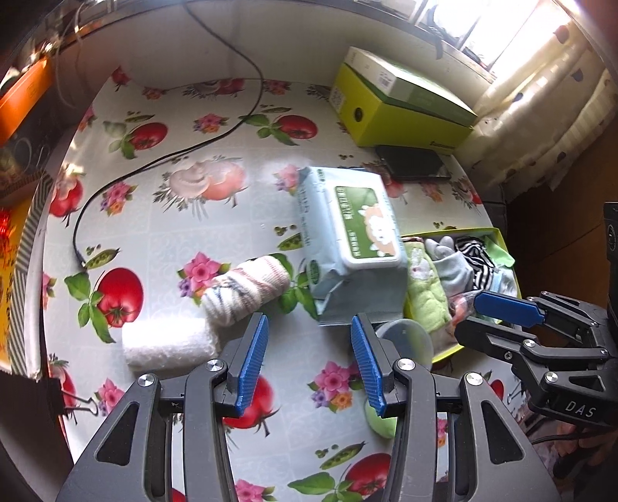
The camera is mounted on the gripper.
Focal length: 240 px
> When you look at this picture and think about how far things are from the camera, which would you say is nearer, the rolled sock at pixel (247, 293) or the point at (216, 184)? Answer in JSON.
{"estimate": "rolled sock at pixel (247, 293)"}
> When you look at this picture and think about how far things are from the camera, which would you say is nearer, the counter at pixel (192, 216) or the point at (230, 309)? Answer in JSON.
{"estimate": "point at (230, 309)"}
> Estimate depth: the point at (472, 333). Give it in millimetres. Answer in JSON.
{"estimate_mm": 110}
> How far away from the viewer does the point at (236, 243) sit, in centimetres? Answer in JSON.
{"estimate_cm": 25.3}
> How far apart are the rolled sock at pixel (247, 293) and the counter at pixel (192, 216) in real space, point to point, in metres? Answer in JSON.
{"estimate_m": 0.127}
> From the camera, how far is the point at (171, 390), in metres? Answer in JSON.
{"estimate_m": 0.066}
